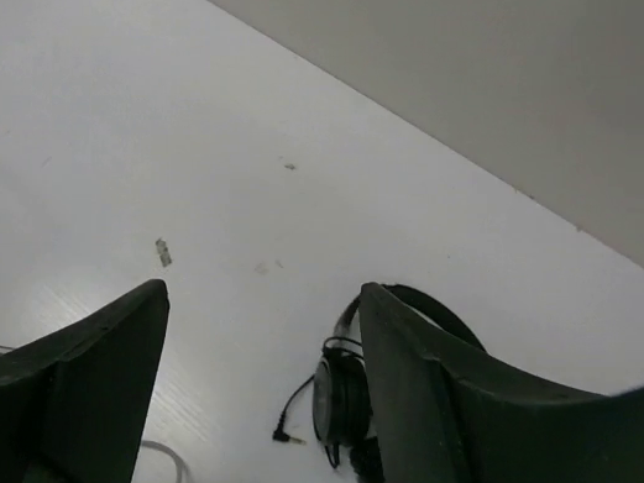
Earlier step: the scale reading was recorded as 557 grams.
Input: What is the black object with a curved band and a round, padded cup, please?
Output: A pair of headphones
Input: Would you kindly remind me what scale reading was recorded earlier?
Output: 557 grams
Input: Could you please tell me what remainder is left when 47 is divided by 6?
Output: 5
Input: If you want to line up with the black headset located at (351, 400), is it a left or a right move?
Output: right
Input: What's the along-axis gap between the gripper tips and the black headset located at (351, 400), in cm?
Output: 5.5 cm
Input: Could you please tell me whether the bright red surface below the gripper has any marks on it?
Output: The surface is actually white rather than bright red, and it does have a few small marks.
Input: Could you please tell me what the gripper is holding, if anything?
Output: The gripper isn't holding anything between its fingers.
